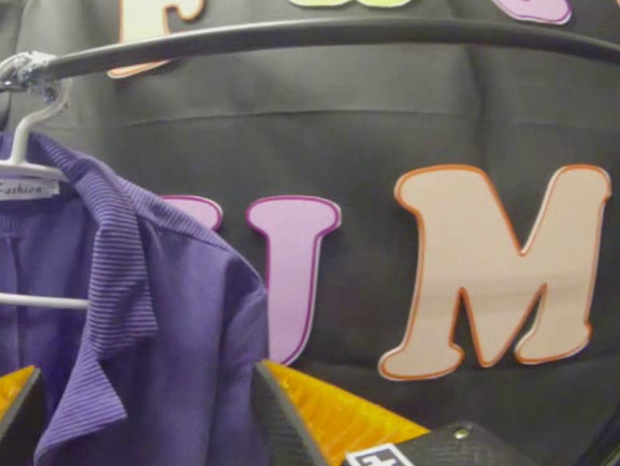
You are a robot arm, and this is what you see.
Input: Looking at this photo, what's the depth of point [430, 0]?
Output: 529 mm.
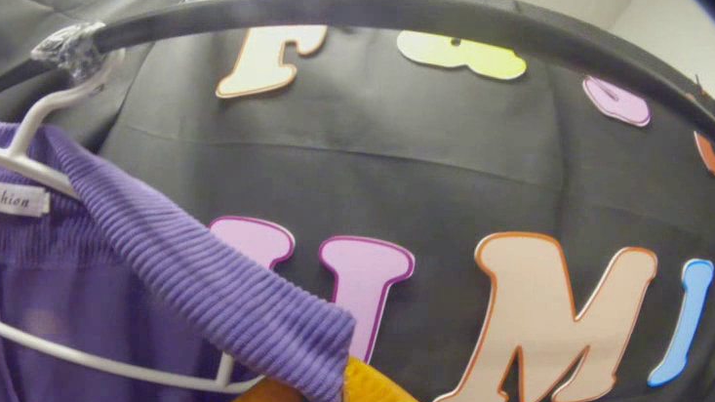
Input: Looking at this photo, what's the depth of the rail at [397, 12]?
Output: 89 mm.
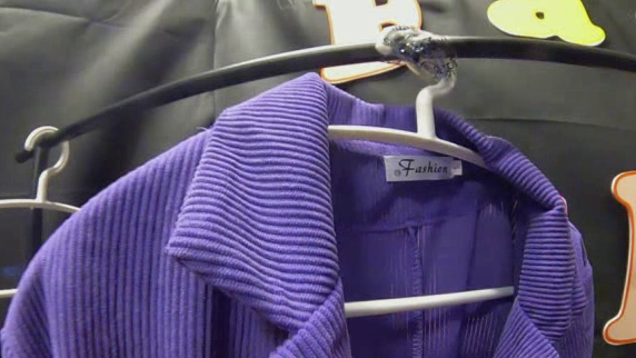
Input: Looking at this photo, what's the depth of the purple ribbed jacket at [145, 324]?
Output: 96 mm.
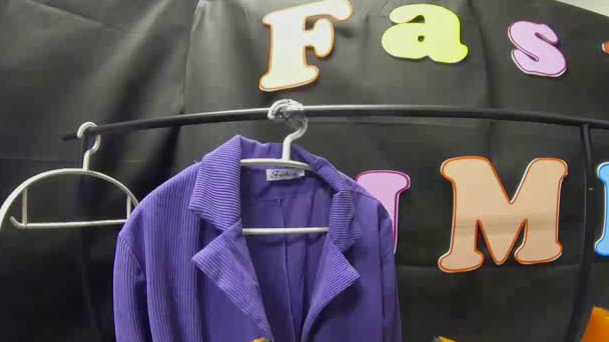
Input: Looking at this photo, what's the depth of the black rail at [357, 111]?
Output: 391 mm.
